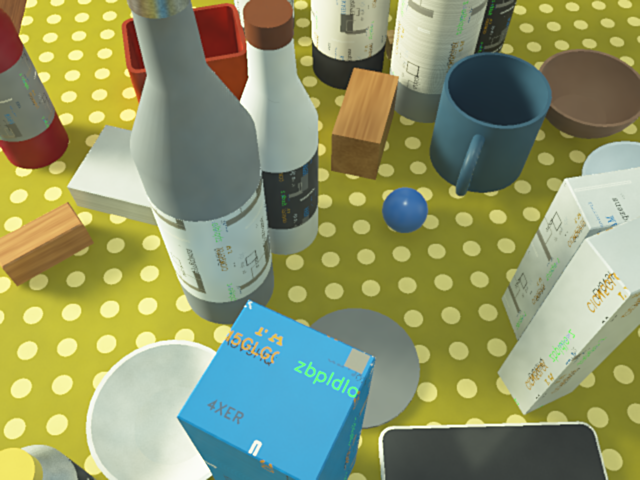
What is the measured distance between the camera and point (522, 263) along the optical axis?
1.583 feet

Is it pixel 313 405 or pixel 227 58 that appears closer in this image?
pixel 313 405

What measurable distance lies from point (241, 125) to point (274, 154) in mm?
76

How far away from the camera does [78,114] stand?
0.648m

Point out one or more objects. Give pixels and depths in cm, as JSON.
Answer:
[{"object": "box", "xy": [578, 319], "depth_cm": 36.9}, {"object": "bowl", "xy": [591, 93], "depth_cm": 65.4}]

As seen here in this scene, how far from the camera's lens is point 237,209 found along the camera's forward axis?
0.402m

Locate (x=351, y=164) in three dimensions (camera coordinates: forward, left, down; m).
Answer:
(0.594, -0.029, -0.070)

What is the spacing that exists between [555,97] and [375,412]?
381mm

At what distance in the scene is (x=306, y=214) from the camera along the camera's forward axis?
52.1cm

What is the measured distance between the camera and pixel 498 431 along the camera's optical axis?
1.540 feet

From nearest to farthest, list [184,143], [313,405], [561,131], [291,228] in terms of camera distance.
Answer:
[313,405] < [184,143] < [291,228] < [561,131]

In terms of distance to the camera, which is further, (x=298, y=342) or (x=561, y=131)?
(x=561, y=131)

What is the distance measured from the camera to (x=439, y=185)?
60.1 centimetres

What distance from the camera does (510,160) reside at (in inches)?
22.06

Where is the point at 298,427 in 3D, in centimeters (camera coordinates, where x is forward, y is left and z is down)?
(27.7, 0.9, 8.1)

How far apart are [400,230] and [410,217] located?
0.017m

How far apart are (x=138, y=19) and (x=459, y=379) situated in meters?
0.349

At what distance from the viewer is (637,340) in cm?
51.7
